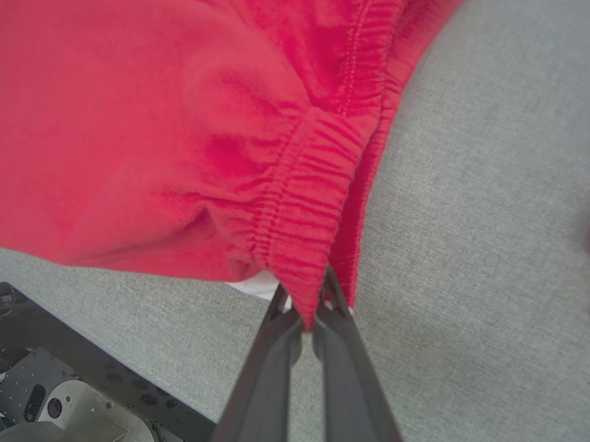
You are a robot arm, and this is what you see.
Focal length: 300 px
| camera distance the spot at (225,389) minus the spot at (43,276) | -0.024 meters |
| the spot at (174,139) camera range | 0.126 meters |
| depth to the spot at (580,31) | 0.119 meters |
